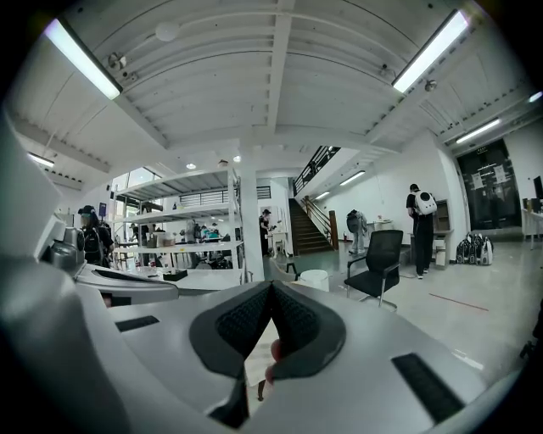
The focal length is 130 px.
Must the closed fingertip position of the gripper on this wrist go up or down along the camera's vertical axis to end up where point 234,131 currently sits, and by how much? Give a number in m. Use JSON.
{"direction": "up", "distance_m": 1.463}

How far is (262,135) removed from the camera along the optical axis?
186.3 centimetres

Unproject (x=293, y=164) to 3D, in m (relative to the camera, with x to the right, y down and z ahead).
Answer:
(1.156, -3.062, 6.899)

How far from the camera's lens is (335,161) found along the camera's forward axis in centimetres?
322.1

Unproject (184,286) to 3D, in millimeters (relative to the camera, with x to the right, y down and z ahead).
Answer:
(-940, 727, 1118)

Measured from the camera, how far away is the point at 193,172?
4.115 feet

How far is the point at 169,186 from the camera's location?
1421 millimetres

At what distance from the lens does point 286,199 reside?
373.8 cm

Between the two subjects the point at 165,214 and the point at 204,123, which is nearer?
the point at 165,214

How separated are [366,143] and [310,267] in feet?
9.27

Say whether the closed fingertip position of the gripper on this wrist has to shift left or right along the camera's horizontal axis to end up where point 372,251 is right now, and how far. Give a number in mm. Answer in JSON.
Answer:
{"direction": "right", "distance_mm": 1275}

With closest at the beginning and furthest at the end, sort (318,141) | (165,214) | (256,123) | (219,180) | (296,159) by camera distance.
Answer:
1. (165,214)
2. (219,180)
3. (256,123)
4. (318,141)
5. (296,159)

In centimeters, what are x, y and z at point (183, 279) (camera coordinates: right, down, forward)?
(-109.0, 74.2, 130.4)

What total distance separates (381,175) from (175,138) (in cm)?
497.0

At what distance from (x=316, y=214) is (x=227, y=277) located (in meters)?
3.76

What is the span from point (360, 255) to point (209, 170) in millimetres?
3523

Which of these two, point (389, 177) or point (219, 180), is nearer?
point (219, 180)

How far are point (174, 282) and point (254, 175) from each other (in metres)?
1.72

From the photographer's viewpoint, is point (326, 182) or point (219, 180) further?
point (326, 182)

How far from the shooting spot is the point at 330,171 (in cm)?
354.9

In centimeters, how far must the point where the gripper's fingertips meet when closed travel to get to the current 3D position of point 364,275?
176.6

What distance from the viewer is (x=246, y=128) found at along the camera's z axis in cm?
181.7

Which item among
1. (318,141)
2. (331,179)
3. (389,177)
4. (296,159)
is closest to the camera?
(318,141)

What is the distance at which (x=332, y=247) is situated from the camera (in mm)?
3756

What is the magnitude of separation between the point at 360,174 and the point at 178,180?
4149mm

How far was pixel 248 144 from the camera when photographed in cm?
180.3

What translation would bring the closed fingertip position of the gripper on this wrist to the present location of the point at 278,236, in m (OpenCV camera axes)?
(0.181, 0.471, 3.572)
